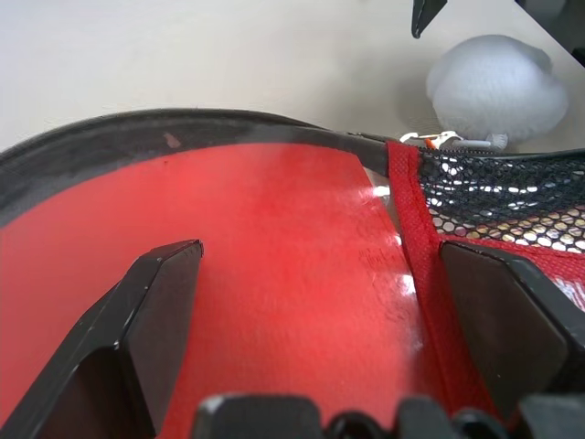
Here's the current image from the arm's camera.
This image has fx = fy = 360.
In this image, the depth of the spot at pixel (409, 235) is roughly 11 cm.
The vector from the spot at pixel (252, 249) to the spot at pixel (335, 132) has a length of 6 cm.
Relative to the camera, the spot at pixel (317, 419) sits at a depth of 5 cm.
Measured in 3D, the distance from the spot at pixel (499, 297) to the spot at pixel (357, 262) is 4 cm.
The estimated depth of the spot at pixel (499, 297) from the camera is 7 cm.
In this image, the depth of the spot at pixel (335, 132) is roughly 13 cm.
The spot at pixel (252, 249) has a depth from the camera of 11 cm.
